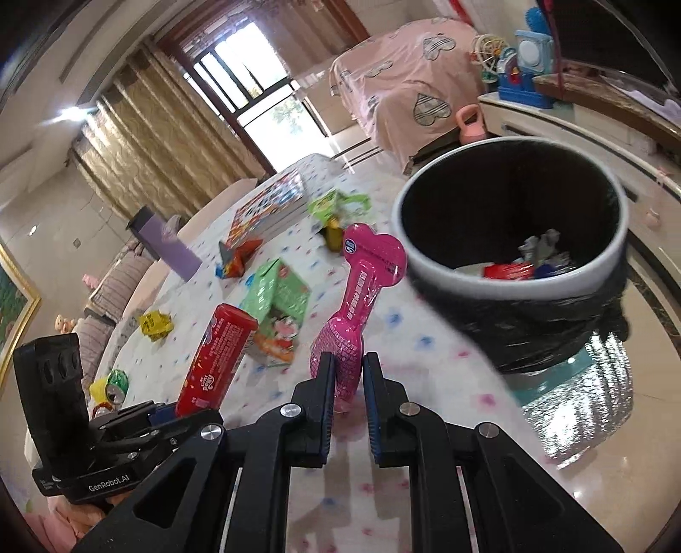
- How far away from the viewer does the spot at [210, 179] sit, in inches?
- about 79.3in
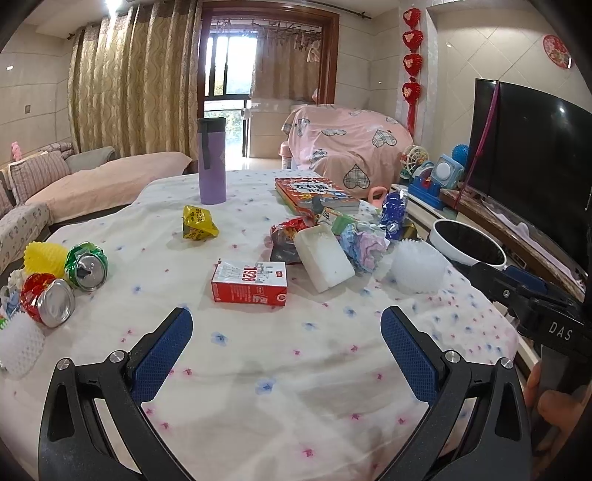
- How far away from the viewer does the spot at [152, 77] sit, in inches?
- about 59.6in
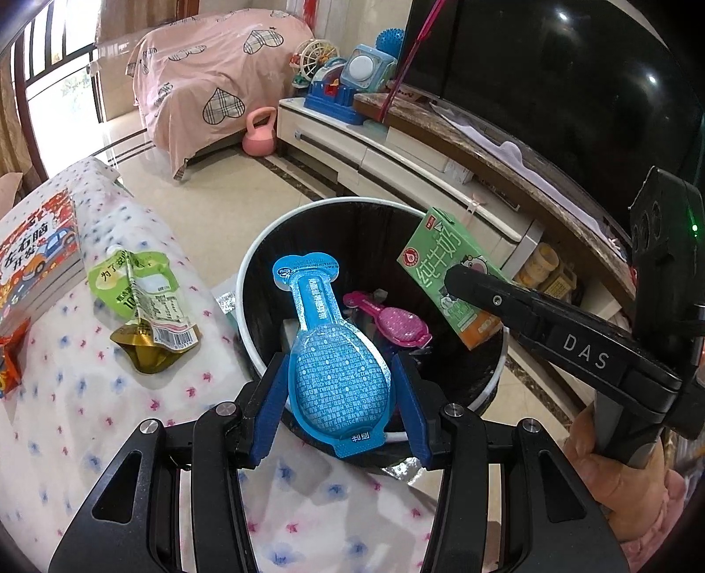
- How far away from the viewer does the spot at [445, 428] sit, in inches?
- about 2.8in
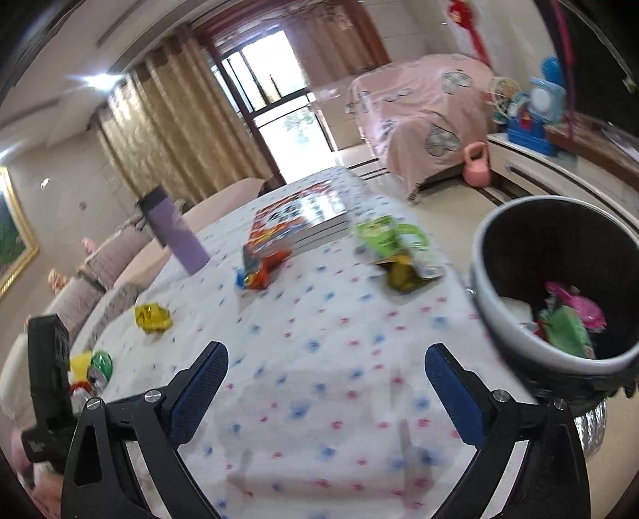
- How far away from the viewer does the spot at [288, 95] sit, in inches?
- about 113.3in
